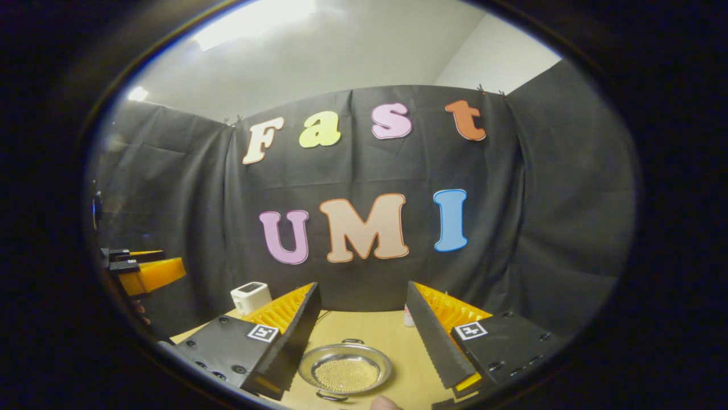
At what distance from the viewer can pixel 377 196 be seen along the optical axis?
0.76 metres

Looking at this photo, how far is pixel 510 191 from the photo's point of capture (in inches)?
26.91

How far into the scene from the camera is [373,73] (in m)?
1.31

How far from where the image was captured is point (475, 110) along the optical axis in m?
0.71

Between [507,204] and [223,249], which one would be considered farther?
[223,249]

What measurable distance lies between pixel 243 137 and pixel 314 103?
48.7 centimetres

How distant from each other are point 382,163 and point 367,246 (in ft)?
1.35

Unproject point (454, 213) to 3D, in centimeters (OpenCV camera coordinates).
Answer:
(39.2, 1.8, 73.0)

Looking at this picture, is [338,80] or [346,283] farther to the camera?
[338,80]

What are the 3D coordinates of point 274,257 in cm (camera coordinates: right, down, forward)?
(-45.5, 27.1, 81.1)

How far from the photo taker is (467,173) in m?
0.72

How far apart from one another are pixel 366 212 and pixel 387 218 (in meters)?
0.09

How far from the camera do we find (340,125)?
0.78 meters

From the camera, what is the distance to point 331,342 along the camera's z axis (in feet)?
1.73

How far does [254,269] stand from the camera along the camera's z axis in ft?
2.68

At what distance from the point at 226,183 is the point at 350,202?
30.36 inches
